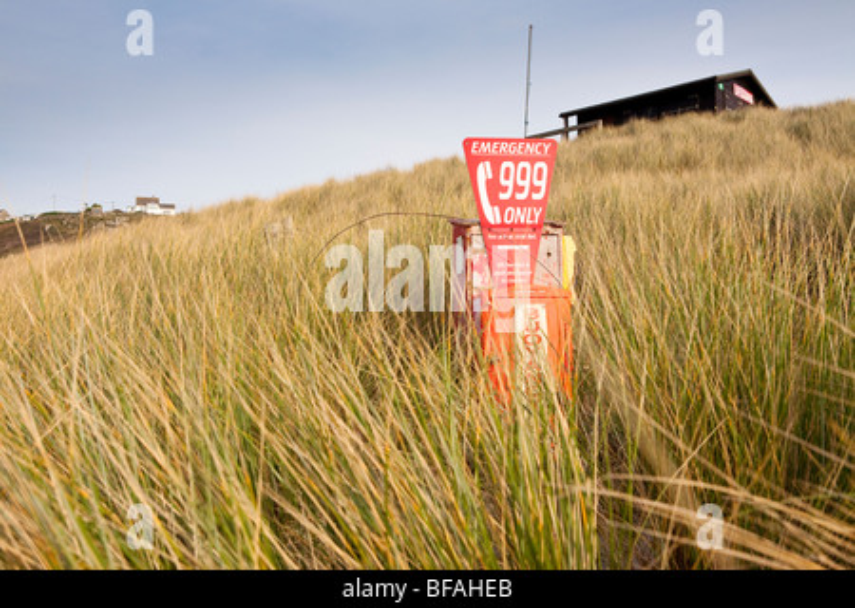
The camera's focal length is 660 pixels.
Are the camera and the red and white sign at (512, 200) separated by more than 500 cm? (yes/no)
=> no
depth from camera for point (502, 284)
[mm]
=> 2664 mm.
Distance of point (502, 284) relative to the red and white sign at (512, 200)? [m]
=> 0.338 m
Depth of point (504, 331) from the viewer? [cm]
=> Around 264.3 cm.
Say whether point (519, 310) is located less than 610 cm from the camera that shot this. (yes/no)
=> yes
